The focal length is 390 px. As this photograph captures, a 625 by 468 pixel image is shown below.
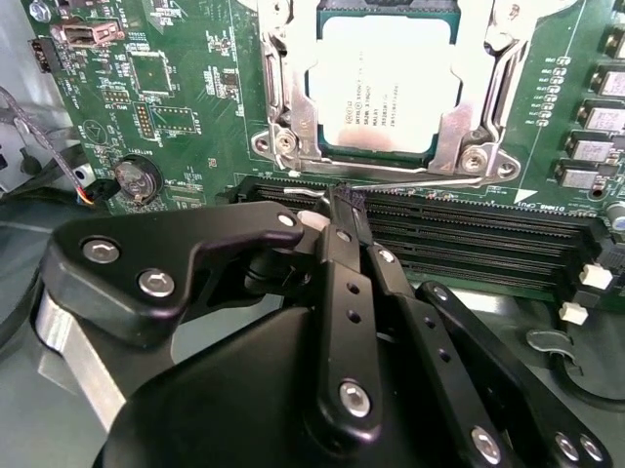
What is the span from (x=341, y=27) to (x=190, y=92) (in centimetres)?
6.8

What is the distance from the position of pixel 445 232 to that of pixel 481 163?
0.115ft

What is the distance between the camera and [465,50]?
0.114m

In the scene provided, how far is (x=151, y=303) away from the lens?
6.9cm

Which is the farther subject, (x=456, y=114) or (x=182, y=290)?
(x=456, y=114)

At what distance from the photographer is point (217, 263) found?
3.84 inches

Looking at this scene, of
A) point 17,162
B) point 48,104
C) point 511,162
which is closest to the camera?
point 511,162

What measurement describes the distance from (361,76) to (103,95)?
115 mm

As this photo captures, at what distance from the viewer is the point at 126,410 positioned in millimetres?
54

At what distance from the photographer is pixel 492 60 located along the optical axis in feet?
0.377

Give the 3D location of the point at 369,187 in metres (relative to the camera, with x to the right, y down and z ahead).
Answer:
(0.024, -0.018, 0.157)

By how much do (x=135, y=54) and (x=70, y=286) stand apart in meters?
0.118

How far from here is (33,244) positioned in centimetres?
21.9

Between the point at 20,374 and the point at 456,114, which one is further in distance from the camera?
the point at 20,374

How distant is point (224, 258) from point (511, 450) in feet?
0.240

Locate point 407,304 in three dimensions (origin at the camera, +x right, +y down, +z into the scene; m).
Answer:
(0.025, 0.019, 0.101)

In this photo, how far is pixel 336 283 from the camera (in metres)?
0.094

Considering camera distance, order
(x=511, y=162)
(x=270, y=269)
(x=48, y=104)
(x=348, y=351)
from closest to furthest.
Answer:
(x=348, y=351), (x=270, y=269), (x=511, y=162), (x=48, y=104)

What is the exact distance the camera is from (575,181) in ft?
0.422

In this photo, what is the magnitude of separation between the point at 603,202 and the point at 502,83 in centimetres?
6.0

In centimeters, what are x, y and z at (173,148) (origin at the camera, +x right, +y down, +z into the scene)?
(-6.2, -3.8, 17.4)

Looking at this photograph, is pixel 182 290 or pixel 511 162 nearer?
pixel 182 290

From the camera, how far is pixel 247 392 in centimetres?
6.4
